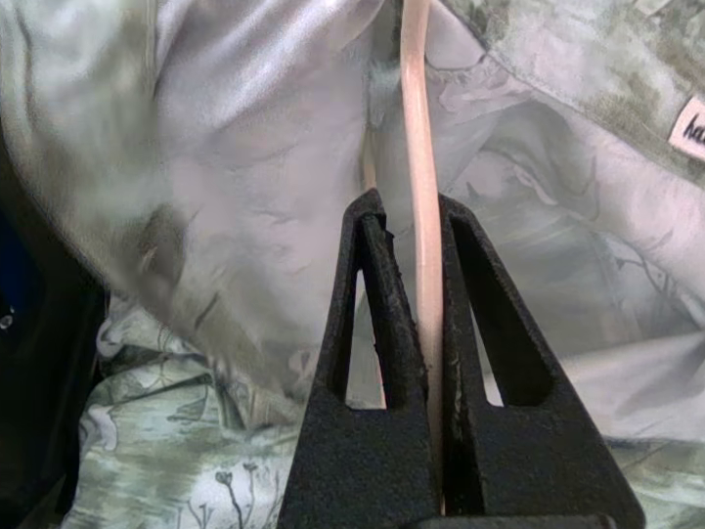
the surface at (56,377) depth from viewpoint ... 429 mm
camera range to the surface at (266,446) ... 319 mm
farther object (the surface at (1,374) | the surface at (274,449)) ... the surface at (1,374)
